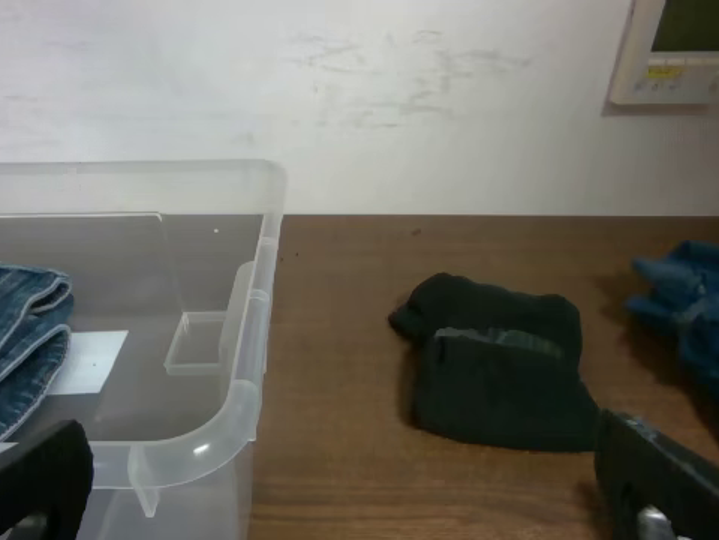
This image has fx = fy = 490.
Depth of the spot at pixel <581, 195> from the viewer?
0.651 m.
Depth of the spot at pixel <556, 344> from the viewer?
0.365 m.
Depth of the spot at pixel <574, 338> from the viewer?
0.379 m.
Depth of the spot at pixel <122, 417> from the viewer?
0.310 m.
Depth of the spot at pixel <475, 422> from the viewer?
0.307 m.
